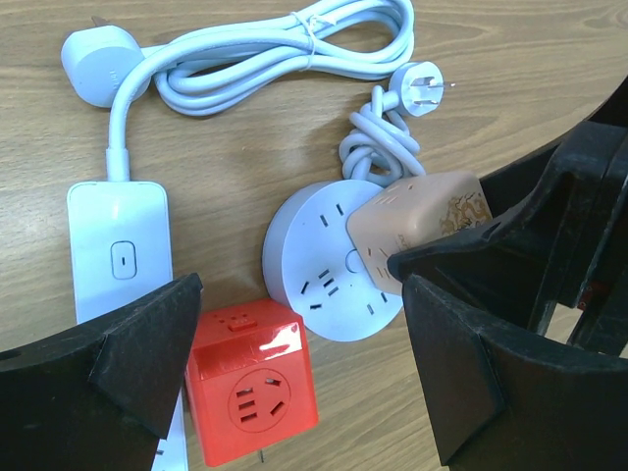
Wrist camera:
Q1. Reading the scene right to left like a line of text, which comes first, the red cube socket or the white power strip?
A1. the red cube socket

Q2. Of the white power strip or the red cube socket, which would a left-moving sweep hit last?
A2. the white power strip

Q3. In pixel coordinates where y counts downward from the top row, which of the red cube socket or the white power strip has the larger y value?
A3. the red cube socket

